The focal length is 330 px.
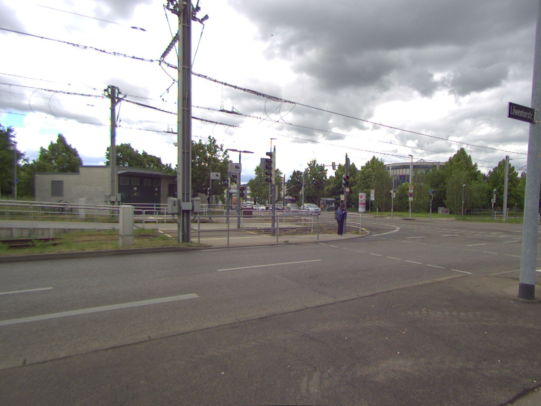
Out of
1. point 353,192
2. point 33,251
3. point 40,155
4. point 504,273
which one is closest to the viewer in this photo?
point 504,273

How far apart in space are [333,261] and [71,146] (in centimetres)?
4513

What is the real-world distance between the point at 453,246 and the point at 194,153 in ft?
86.5

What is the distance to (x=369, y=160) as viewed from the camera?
2976 inches

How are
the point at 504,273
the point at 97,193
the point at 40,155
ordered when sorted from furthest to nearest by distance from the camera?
the point at 40,155 → the point at 97,193 → the point at 504,273

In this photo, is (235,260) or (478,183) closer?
(235,260)

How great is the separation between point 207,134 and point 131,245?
82.5 ft

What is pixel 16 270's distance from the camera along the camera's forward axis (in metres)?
6.97

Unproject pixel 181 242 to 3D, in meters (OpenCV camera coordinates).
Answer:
(-2.76, 1.19, 10.56)

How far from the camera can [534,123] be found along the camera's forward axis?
4.66 meters

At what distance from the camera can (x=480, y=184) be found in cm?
6134

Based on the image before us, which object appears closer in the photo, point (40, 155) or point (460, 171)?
point (40, 155)

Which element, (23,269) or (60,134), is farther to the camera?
(60,134)

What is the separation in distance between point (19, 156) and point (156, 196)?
10.5 meters

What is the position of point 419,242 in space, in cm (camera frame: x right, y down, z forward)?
(575, 147, 1249)

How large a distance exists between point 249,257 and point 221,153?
26.5 metres

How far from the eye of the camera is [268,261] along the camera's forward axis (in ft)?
27.2

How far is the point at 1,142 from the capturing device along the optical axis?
26.2 meters

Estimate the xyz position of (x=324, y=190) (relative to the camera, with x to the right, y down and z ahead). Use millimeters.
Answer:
(12462, -2645, 75723)

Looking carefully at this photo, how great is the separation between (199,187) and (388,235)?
22.8 metres

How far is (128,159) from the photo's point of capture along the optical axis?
5036 centimetres

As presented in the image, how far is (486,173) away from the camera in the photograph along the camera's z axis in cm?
6531

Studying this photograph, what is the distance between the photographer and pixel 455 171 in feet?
176
